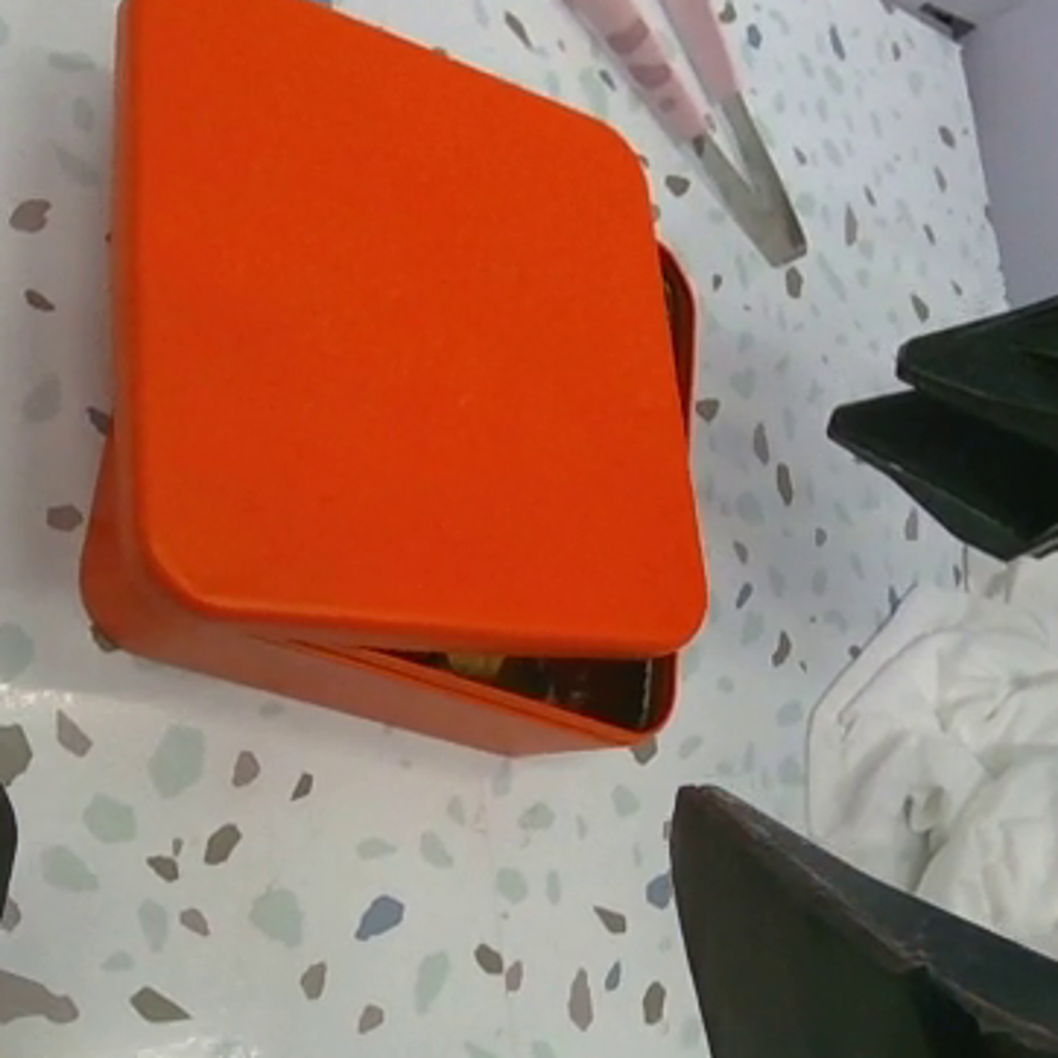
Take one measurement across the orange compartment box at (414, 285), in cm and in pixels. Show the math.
Real size ≈ 20.2 cm
Opposite edges: (385, 721), (431, 50)
Size in the image = sqrt((431 - 385)^2 + (721 - 50)^2) = 673 px
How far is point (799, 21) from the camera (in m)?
0.622
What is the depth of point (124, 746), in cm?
31.5
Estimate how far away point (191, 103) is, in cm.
28.9
